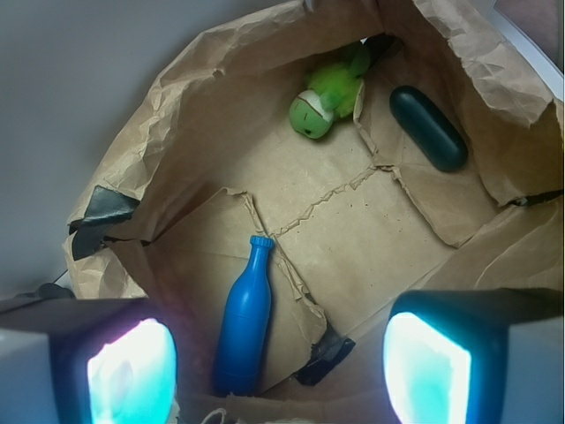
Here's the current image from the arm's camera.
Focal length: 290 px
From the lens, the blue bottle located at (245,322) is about 205 mm away.
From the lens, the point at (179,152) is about 214 mm away.
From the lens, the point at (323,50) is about 184 mm away.
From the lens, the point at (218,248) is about 239 mm away.
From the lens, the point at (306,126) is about 214 mm away.
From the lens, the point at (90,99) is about 174 mm away.
